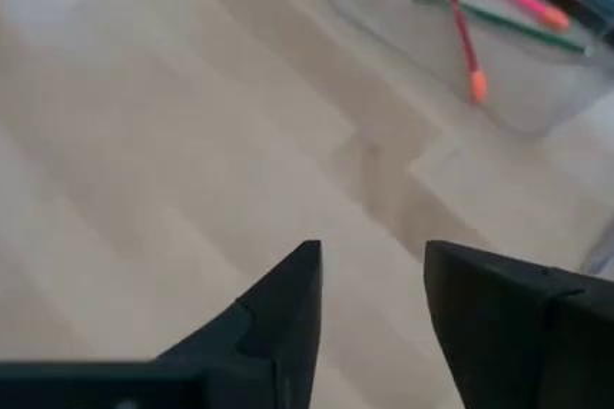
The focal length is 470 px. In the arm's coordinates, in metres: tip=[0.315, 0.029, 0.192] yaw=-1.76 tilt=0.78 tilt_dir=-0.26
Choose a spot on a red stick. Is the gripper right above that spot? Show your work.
Red stick: pixel (477, 79)
Where the gripper would land: (334, 346)
Gap right in the image ≈ 0.115 m
Gap up in the image ≈ 0.210 m
Image right, in the arm's axes = (cos(yaw), sin(yaw)) = (cos(-1.76), sin(-1.76)) = (-0.188, -0.982)
Image up, in the arm's axes = (-sin(yaw), cos(yaw)) = (0.982, -0.188)
Move = gap right · image right + gap up · image up = 0.115 · (-0.188, -0.982) + 0.210 · (0.982, -0.188) = (0.185, -0.152) m
New position = tip + move = (0.315, 0.029) + (0.185, -0.152) = (0.500, -0.123) m
Distance to move = √(0.185² + (-0.152)²) = 0.239 m
Lined up (within 0.02 m)? 0.239 ≥ 0.02, so no
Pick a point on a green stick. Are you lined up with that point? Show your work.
Green stick: pixel (490, 17)
Where the gripper would land: (334, 346)
Gap right in the image ≈ 0.137 m
Gap up in the image ≈ 0.283 m
Image right, in the arm's axes = (cos(yaw), sin(yaw)) = (cos(-1.76), sin(-1.76)) = (-0.188, -0.982)
Image up, in the arm's axes = (-sin(yaw), cos(yaw)) = (0.982, -0.188)
Move = gap right · image right + gap up · image up = 0.137 · (-0.188, -0.982) + 0.283 · (0.982, -0.188) = (0.252, -0.188) m
New position = tip + move = (0.315, 0.029) + (0.252, -0.188) = (0.567, -0.159) m
Distance to move = √(0.252² + (-0.188)²) = 0.314 m
Lined up (within 0.02 m)? 0.314 ≥ 0.02, so no
